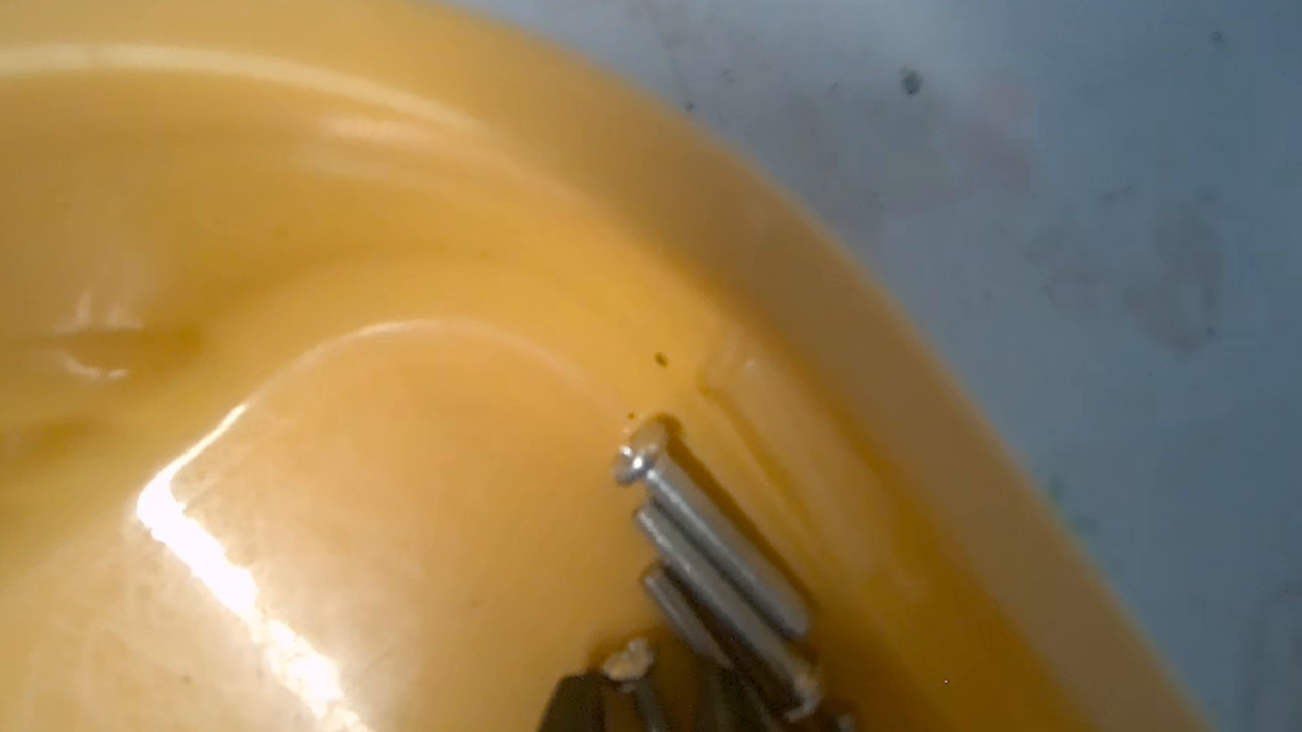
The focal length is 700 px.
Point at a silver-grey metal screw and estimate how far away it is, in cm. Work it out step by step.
Location: (646, 462)
Opposite edges: (629, 438), (787, 637)
Span in pixels = sqrt((787 - 629)^2 + (637 - 438)^2) = 254 px
True span ≈ 3.3 cm
Depth = focal length * true span / span in pixels = 700 * 3.3 / 254 = 9.1 cm
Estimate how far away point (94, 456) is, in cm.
8.9
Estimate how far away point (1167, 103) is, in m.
0.11
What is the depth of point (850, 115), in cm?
10.3
